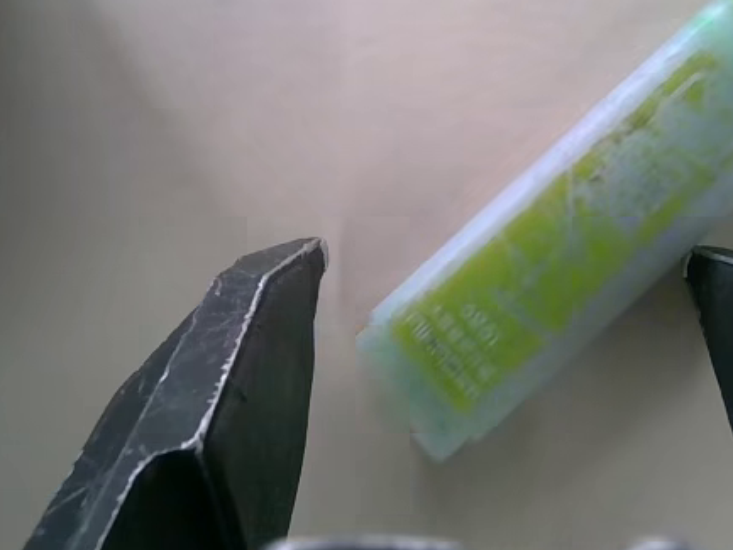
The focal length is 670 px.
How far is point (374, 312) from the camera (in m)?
0.097
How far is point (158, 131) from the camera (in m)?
0.117
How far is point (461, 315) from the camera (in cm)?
9.2
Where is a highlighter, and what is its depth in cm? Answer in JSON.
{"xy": [633, 190], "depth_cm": 9.0}
